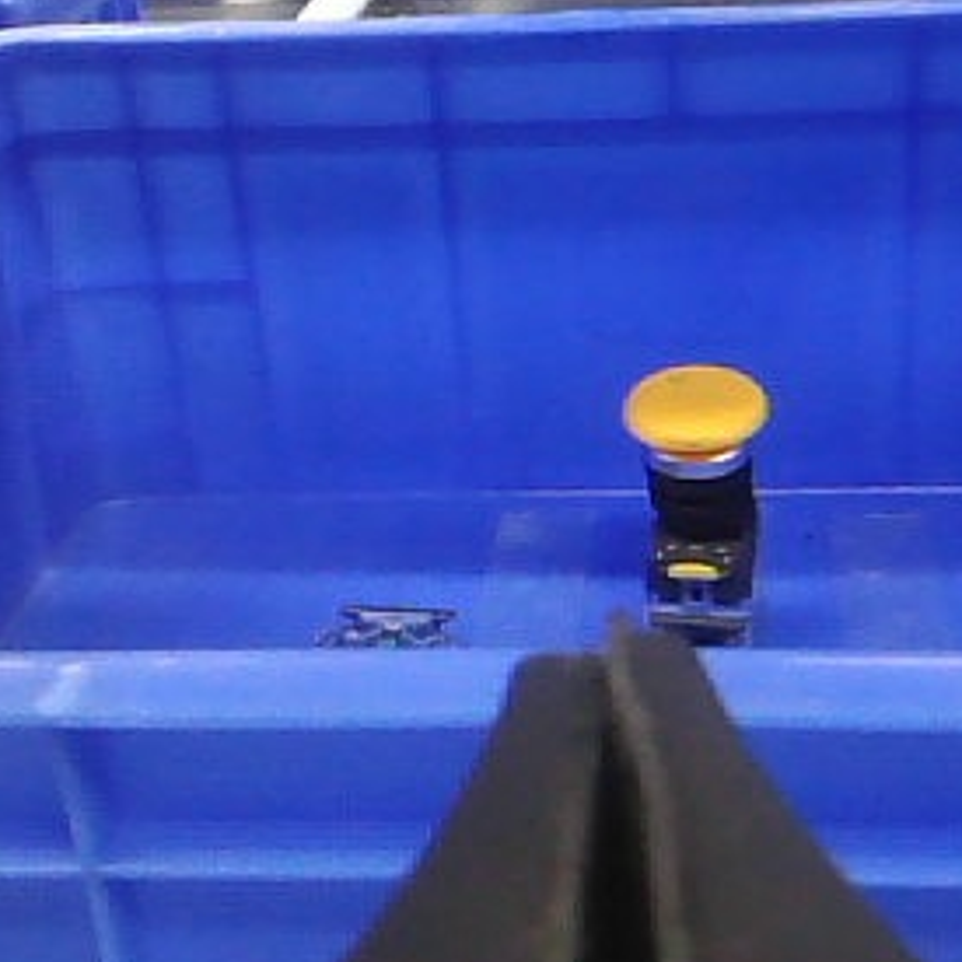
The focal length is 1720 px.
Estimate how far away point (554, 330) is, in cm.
53.6
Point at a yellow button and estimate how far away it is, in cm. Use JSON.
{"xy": [690, 411], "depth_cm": 45.8}
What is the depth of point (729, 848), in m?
0.086
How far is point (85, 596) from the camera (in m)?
0.526
